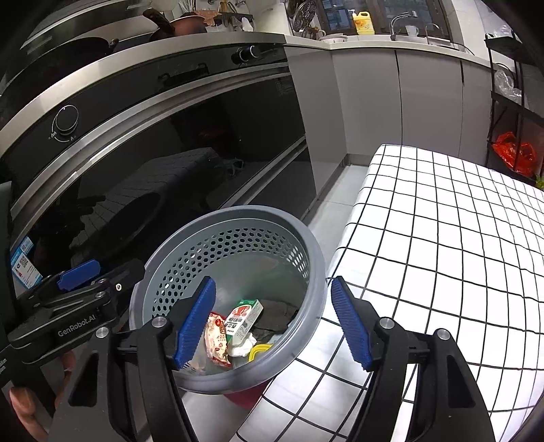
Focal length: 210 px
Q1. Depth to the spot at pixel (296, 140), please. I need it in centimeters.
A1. Roughly 69.8 cm.

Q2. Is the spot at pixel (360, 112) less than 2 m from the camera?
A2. yes

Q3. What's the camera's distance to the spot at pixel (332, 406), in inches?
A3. 4.8 in or so.

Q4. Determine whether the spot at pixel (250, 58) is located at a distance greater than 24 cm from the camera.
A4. yes

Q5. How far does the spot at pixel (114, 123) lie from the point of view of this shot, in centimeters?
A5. The camera is 23.3 cm from the spot at pixel (114, 123).

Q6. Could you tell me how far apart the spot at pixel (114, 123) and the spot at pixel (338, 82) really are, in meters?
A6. About 1.115 m.

